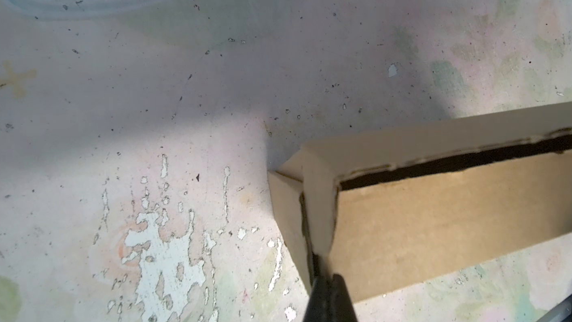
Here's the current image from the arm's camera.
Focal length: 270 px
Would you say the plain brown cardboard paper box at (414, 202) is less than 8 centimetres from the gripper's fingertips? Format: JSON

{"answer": true}

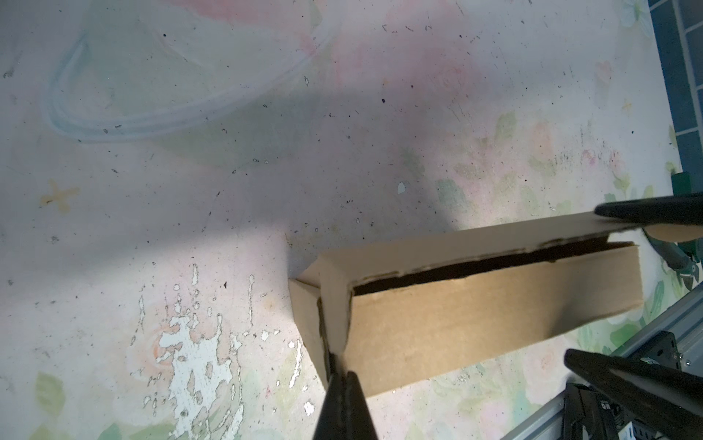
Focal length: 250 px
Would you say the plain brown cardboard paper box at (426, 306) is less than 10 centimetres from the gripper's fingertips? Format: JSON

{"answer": true}

